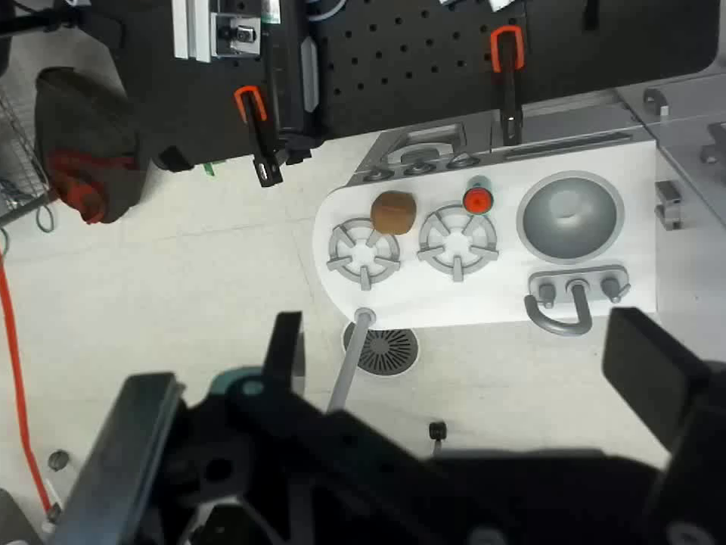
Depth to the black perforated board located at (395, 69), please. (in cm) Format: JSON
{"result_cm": 56}
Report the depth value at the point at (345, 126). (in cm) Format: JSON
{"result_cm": 61}
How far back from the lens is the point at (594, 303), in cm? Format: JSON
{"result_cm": 97}
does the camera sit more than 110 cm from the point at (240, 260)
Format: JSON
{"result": true}
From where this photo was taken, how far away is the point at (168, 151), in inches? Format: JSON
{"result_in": 27}
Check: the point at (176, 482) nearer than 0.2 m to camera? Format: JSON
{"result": true}
